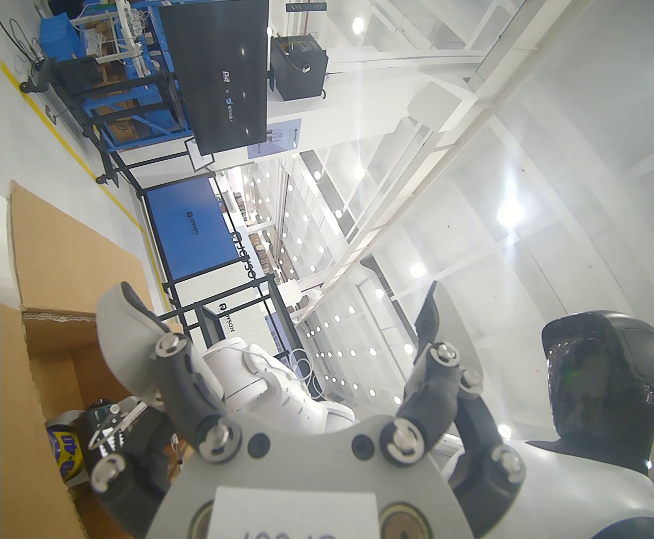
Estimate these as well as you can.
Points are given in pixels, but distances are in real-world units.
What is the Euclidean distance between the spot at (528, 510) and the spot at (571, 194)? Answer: 4.91 meters
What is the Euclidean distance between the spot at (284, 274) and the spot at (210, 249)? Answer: 2.93 meters
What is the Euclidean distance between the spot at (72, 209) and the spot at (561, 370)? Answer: 2.70 meters
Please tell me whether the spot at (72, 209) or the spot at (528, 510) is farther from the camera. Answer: the spot at (72, 209)
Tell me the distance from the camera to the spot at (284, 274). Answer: 6.19 meters
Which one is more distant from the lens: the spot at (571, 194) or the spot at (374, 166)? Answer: the spot at (374, 166)
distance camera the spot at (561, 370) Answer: 0.40 meters
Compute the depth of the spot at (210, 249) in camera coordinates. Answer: 3.37 meters
